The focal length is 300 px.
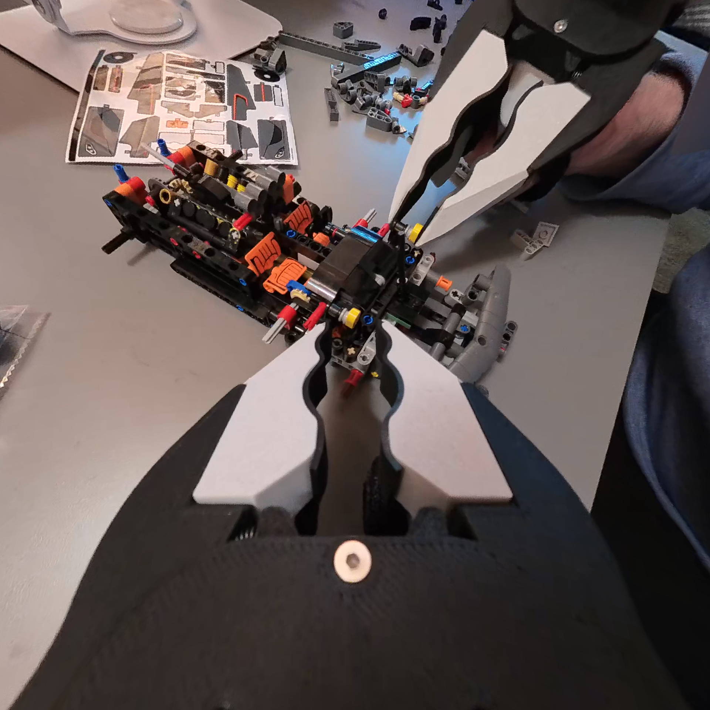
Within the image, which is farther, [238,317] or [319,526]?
[238,317]

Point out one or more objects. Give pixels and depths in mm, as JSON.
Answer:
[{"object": "partly built lego car chassis", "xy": [269, 249], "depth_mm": 167}, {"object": "sticker sheet", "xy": [184, 104], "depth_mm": 250}]

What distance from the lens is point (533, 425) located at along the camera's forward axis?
0.178 metres

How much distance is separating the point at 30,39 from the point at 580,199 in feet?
1.635

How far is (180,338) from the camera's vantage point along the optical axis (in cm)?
17.0

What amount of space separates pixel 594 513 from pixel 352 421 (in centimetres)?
22.7

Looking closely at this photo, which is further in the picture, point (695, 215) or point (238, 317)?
point (695, 215)

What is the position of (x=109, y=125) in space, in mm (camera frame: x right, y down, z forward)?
(-187, -175, 227)

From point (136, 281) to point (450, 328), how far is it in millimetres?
191

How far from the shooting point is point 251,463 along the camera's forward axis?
0.069 m

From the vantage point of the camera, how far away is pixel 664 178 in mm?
235

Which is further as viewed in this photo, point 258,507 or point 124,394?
point 124,394

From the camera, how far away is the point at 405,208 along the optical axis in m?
0.176

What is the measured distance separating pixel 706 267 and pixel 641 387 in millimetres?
111

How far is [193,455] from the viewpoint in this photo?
7.2cm

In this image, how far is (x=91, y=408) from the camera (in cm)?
14.9

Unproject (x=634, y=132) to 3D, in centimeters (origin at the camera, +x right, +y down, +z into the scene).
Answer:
(18.5, -14.8, 19.7)

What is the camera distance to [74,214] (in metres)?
0.194
